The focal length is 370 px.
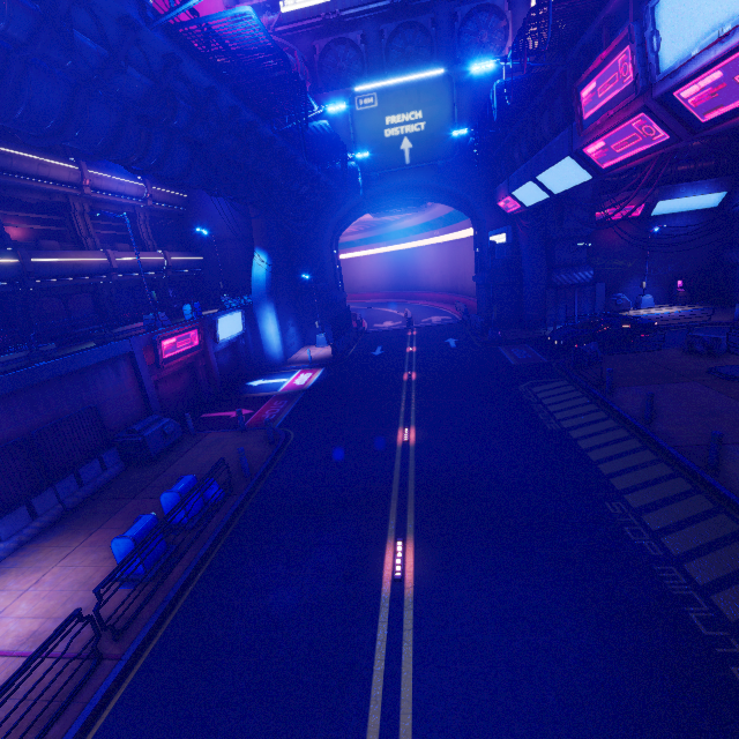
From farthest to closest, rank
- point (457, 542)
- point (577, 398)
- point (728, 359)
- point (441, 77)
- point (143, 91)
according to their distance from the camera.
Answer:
point (441, 77)
point (728, 359)
point (577, 398)
point (143, 91)
point (457, 542)

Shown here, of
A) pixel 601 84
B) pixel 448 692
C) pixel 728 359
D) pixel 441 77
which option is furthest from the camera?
pixel 441 77

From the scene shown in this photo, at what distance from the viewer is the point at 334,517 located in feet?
33.6

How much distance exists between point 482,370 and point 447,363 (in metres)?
2.65

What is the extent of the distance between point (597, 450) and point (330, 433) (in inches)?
377

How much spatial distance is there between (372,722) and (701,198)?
36.7 meters

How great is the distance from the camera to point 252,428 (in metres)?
16.5

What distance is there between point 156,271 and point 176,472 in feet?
58.4

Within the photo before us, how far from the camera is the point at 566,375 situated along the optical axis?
1817 centimetres

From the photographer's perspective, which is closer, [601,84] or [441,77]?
[601,84]

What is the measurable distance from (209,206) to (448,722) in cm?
3305

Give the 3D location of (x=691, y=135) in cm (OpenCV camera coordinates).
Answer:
(815, -593, 937)

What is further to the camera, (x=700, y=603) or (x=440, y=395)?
(x=440, y=395)

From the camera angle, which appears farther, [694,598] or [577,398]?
[577,398]

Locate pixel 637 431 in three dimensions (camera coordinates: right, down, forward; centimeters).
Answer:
(901, 207, 1241)

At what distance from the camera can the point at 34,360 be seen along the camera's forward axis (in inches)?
480

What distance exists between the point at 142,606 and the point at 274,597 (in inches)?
110

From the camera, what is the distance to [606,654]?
19.9 feet

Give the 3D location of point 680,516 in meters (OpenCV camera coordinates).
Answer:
(7.27, 3.44, 8.63)

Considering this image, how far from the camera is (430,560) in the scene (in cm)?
837

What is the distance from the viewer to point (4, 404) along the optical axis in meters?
11.0

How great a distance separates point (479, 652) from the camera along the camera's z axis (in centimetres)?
633

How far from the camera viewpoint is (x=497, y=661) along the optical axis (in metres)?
6.17
